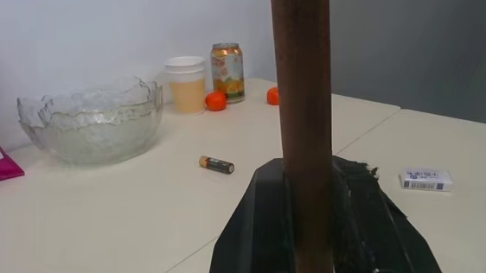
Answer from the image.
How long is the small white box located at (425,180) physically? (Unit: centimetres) About 5.4 cm, I think.
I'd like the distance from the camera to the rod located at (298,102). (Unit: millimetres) I'd estimate 75 mm.
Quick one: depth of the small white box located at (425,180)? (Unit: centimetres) Somewhere near 37.7 cm.
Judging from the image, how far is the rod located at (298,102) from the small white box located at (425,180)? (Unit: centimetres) Just about 34.6 cm.
